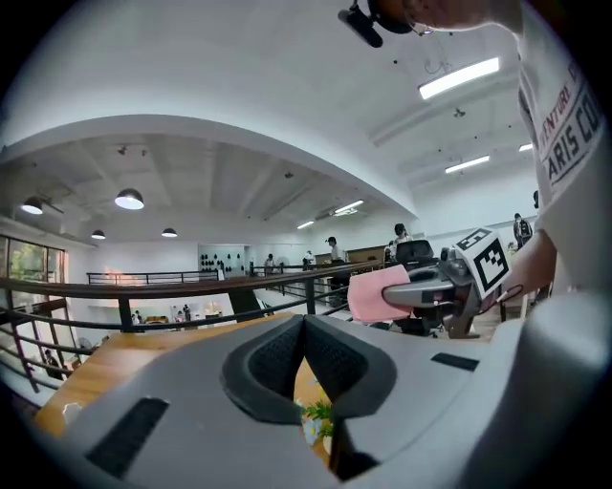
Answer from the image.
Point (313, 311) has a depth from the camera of 1.15 metres.
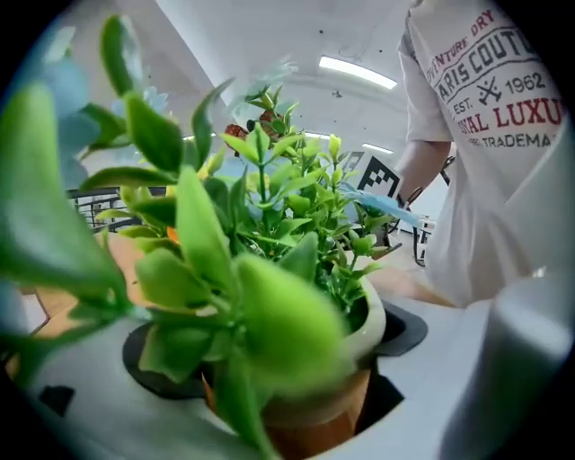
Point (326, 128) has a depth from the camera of 3.58 metres.
